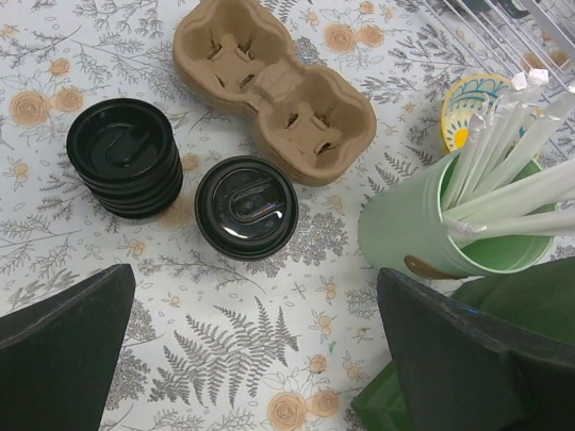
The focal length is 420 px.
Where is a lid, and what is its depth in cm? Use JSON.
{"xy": [246, 200], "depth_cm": 34.3}
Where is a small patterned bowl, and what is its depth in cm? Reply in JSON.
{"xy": [463, 100], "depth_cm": 47.8}
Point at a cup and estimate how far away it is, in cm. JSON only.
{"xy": [405, 237], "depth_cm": 36.7}
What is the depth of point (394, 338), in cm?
13.2
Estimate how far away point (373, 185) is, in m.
0.474
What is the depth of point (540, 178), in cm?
32.0
